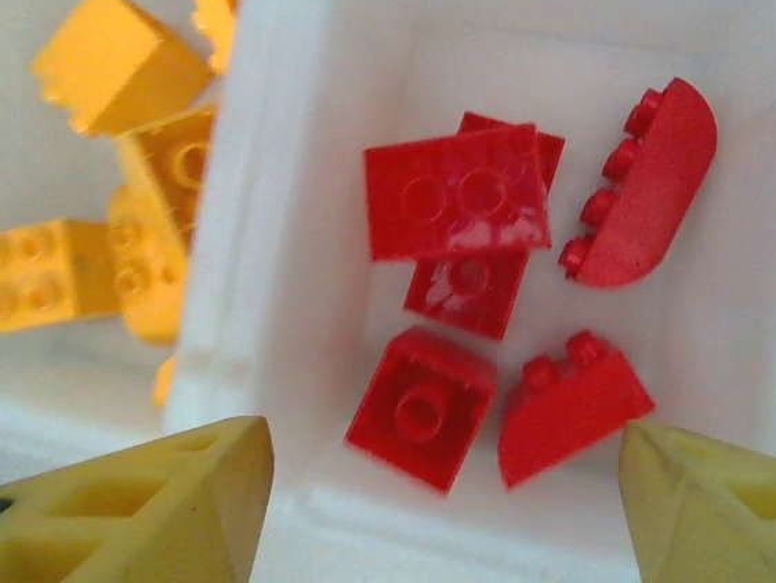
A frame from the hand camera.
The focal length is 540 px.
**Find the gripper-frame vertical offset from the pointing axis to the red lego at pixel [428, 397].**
down 2.6cm

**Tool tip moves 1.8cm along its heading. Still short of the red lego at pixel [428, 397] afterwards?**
yes

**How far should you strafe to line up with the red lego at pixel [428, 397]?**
left 0.5cm

